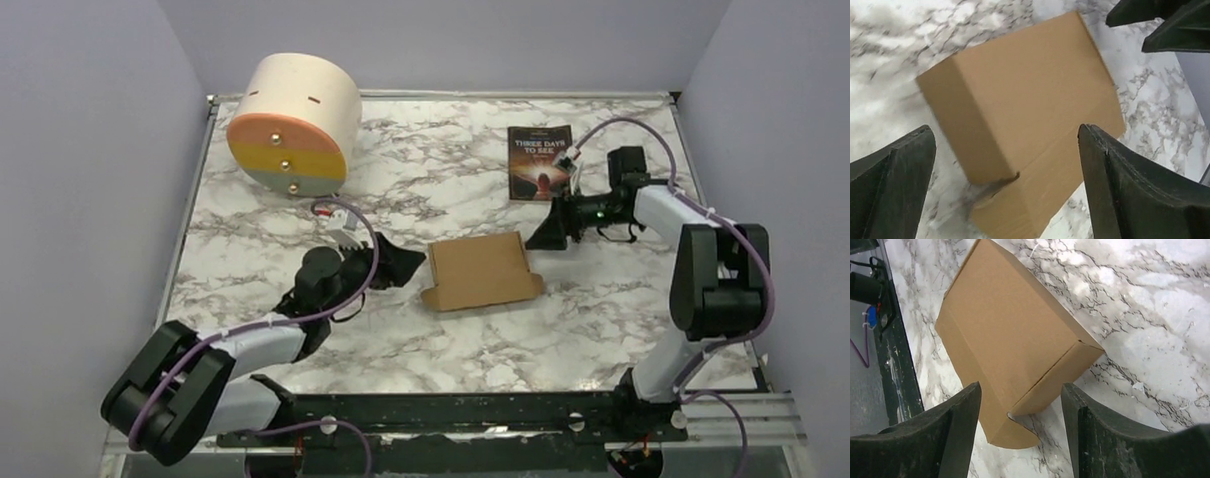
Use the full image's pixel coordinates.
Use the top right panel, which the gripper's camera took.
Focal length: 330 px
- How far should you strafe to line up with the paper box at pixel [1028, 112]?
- 12 millimeters right
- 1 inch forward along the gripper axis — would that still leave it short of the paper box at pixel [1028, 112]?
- Yes
